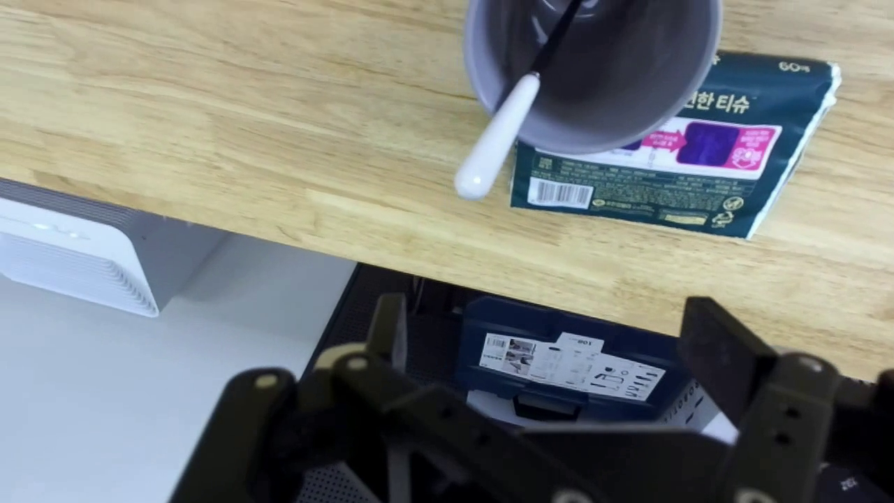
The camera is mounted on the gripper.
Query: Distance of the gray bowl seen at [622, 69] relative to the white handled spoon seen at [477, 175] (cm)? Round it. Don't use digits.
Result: ten centimetres
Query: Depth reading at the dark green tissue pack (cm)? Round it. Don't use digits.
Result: thirty centimetres
